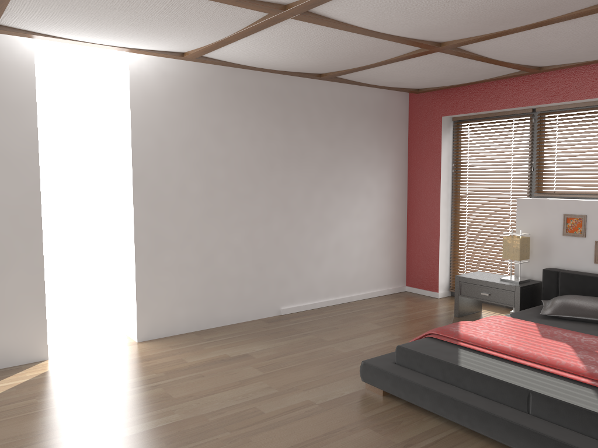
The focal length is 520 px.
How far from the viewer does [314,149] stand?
17.9 ft

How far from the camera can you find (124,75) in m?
4.35

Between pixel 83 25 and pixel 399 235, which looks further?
pixel 399 235

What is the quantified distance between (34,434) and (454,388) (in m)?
2.36

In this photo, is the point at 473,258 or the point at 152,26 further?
the point at 473,258

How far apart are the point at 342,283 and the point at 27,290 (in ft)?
10.5

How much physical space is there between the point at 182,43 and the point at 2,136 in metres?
1.47

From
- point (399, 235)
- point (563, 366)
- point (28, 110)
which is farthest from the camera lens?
point (399, 235)

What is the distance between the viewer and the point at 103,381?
358 centimetres

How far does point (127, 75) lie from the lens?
4.28 m

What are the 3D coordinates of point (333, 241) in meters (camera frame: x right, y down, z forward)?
(0.38, 0.20, 5.70)

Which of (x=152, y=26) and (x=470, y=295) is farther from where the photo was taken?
(x=470, y=295)

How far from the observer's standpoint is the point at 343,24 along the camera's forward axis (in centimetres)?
325

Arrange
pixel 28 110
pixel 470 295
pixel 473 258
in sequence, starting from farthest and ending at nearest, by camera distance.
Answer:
1. pixel 473 258
2. pixel 470 295
3. pixel 28 110

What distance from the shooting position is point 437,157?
5981 mm

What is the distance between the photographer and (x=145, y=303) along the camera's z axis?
446cm

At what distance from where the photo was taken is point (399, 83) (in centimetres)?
511

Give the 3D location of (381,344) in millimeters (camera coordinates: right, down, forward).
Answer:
(693, 1019, 4377)

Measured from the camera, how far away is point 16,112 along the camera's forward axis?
378 cm

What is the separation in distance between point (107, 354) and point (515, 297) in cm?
356

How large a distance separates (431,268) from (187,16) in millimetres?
4202

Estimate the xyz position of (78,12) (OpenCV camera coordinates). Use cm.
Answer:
(-124, -119, 292)

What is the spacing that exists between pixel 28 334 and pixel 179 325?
1.22 metres
